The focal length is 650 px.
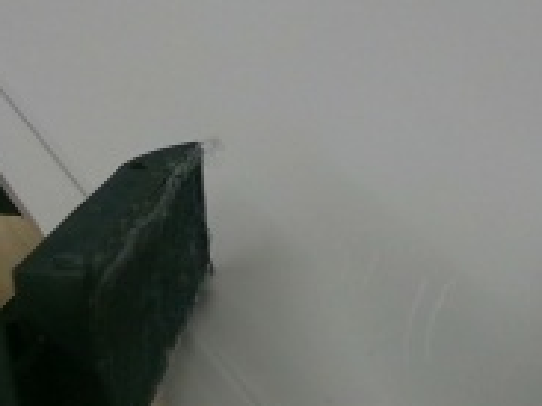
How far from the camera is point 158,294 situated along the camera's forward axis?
81 millimetres

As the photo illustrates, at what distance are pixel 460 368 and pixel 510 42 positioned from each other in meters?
0.096

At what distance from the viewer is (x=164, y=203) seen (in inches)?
3.22

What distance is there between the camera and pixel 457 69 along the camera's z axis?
0.469 ft

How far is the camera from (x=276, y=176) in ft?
0.380

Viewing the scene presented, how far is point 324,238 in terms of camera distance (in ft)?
0.332

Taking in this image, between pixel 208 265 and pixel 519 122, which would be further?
pixel 519 122

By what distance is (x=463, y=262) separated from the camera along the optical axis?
9.5 centimetres

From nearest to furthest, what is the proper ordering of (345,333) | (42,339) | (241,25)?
1. (42,339)
2. (345,333)
3. (241,25)

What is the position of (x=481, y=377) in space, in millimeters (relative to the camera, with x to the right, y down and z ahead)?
(28, 23, 83)

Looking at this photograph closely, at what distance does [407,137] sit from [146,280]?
64 mm

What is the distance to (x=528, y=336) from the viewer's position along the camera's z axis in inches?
3.39

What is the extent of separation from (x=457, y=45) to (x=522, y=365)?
0.092 meters

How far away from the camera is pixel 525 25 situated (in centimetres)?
15.4

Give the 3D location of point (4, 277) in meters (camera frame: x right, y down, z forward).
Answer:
(-0.126, 0.034, 0.338)

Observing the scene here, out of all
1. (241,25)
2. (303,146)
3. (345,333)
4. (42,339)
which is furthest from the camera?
(241,25)

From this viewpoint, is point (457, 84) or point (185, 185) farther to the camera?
point (457, 84)

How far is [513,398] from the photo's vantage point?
0.081m

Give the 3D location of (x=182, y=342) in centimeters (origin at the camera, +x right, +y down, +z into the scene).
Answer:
(-1.2, 1.9, 9.3)

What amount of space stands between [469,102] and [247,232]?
0.059 meters

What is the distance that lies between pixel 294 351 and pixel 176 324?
1.6 centimetres

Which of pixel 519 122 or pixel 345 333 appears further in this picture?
pixel 519 122

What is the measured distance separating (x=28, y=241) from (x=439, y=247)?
29.4 centimetres
